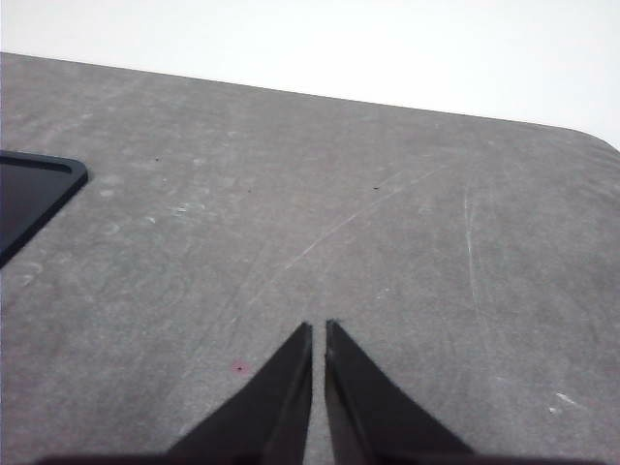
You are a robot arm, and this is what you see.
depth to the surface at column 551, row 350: 29.5 cm
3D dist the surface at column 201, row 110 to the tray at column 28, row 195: 26.6 cm
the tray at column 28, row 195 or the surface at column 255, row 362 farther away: the tray at column 28, row 195
